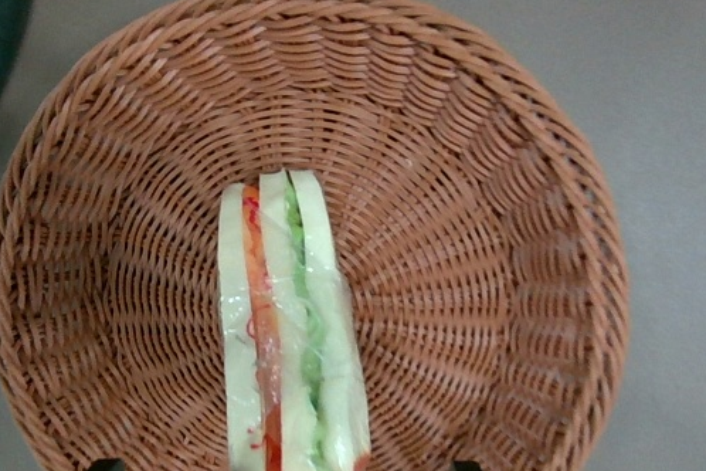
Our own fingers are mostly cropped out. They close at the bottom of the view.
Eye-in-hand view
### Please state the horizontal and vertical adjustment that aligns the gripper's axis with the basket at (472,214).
right by 8.2 centimetres, up by 7.2 centimetres

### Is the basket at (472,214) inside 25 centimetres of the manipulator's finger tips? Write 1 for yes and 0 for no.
1

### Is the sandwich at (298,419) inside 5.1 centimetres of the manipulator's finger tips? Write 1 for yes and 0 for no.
1

